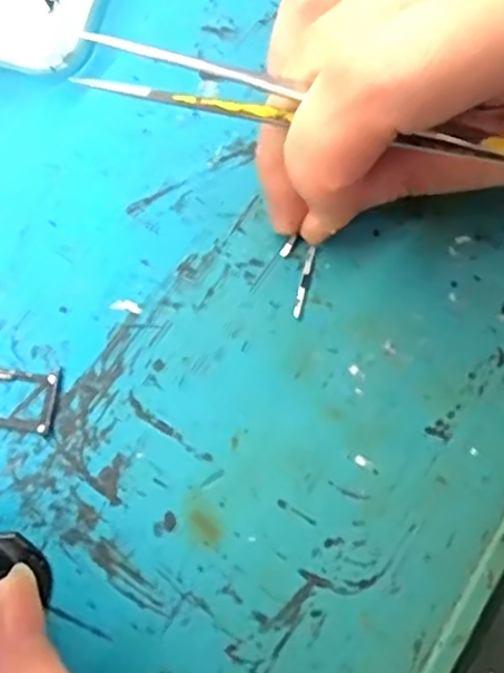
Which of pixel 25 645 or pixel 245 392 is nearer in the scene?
pixel 25 645

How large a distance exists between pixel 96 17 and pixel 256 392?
0.12 meters

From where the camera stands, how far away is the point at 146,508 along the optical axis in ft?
0.64

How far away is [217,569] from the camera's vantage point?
19.3cm

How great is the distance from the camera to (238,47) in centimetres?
22.0

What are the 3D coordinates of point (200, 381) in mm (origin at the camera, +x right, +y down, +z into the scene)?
(-14, 12, 201)

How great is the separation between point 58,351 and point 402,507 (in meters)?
0.10

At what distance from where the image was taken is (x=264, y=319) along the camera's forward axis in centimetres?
20.6

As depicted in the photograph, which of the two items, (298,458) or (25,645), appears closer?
(25,645)

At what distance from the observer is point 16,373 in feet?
0.64

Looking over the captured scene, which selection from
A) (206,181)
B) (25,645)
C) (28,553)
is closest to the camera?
(25,645)

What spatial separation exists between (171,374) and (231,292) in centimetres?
2.8

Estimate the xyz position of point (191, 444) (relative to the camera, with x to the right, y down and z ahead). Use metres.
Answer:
(-0.016, 0.027, 0.198)

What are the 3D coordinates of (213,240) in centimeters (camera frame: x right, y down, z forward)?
(-1.1, -2.7, 20.8)

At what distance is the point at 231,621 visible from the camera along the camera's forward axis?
0.19m

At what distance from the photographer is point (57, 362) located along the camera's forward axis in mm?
198

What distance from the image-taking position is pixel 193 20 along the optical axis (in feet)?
0.72

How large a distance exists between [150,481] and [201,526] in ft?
0.06

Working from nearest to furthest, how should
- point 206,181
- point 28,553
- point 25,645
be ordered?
point 25,645, point 28,553, point 206,181

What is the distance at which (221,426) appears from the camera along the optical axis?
0.20m

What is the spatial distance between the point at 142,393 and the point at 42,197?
6.2 centimetres

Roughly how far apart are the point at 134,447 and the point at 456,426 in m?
0.08

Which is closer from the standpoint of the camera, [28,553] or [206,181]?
[28,553]
